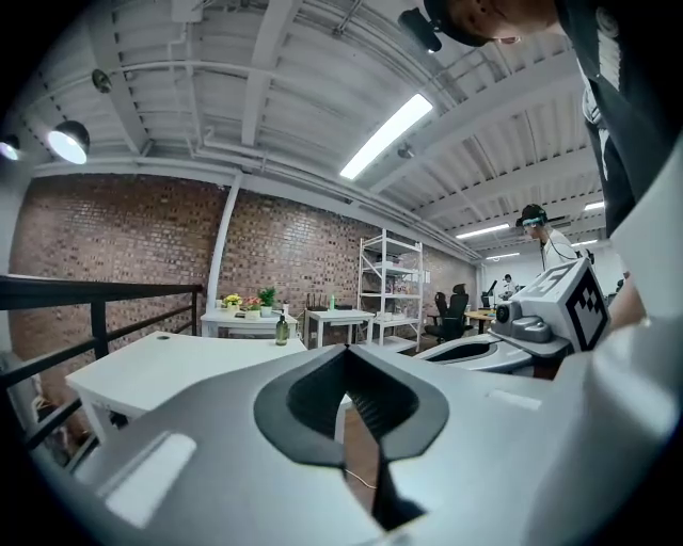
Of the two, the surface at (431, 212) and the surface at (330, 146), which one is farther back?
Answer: the surface at (431, 212)
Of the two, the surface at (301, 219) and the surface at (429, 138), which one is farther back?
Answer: the surface at (301, 219)
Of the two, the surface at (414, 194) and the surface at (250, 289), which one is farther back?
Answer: the surface at (414, 194)
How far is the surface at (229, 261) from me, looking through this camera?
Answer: 173 cm
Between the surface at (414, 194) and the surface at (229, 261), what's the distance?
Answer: 318 cm
